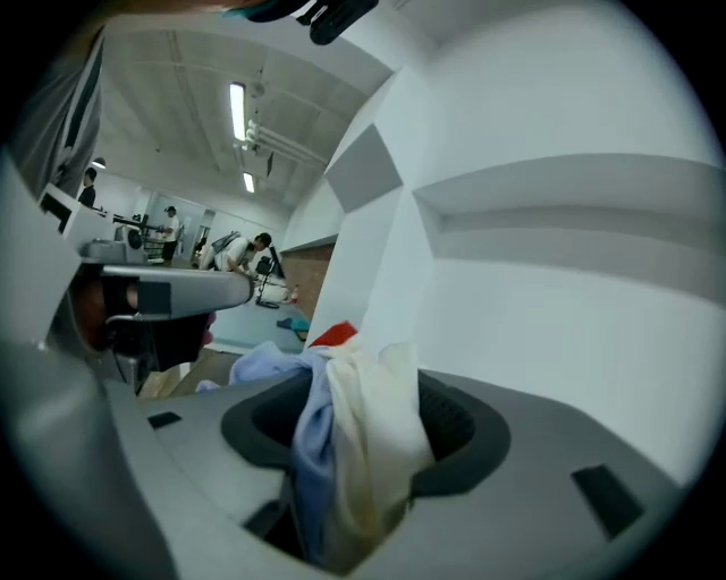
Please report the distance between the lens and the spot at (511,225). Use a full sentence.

Looking through the camera, the spot at (511,225) is about 13.0 inches away.

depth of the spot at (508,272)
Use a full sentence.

The range from the camera to the spot at (508,272) is 12.7 inches.

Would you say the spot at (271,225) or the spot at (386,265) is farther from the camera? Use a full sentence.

Of the spot at (271,225) and the spot at (386,265), the one sitting further away is the spot at (271,225).

